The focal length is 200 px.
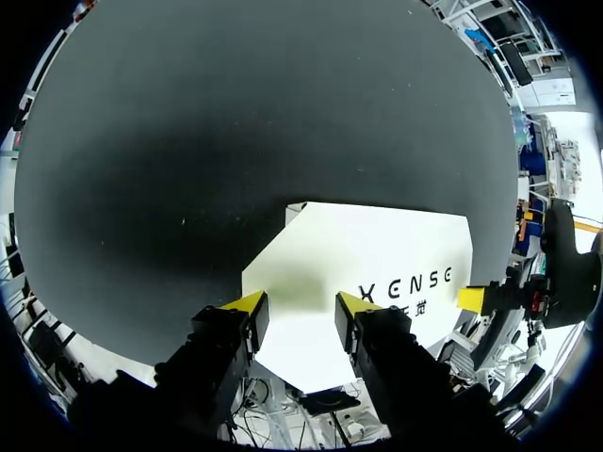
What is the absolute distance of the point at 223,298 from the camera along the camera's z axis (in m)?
0.15

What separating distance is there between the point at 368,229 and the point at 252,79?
0.15m

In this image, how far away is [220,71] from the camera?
0.408 feet

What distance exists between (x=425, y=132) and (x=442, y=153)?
0.04 metres

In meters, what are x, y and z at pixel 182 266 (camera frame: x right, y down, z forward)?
(-0.100, 0.037, 0.140)

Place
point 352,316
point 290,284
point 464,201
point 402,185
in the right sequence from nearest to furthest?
1. point 352,316
2. point 290,284
3. point 402,185
4. point 464,201

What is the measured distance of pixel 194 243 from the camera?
141 mm

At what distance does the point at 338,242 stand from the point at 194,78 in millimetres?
180

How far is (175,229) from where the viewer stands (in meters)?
0.14

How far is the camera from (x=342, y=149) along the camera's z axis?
0.16m

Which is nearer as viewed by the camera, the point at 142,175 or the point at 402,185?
the point at 142,175

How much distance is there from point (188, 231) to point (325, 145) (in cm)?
13.1

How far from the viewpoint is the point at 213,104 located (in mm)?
129

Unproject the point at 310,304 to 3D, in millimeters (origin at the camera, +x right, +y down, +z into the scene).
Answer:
(5, 54, 120)

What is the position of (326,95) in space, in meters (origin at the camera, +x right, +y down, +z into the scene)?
(0.021, -0.112, 0.151)

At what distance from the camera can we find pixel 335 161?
16.1cm

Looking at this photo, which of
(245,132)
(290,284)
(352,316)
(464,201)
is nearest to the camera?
(352,316)

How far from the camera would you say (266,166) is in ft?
0.48

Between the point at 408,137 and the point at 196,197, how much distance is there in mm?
211

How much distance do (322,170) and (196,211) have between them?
0.349 feet

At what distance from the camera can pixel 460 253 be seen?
17.5 cm

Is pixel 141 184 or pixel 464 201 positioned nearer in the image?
pixel 141 184
